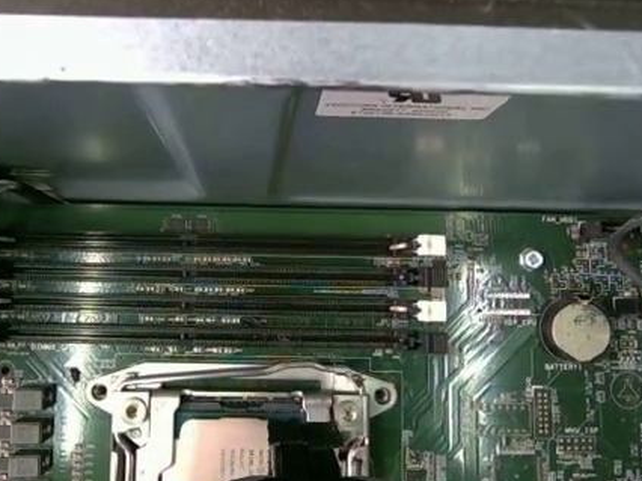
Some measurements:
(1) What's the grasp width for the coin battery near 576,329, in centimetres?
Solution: approx. 2.3cm
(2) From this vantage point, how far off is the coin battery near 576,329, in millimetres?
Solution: approx. 198mm
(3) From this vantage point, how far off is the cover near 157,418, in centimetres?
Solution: approx. 19.1cm
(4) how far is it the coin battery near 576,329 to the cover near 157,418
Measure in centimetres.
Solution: approx. 14.1cm
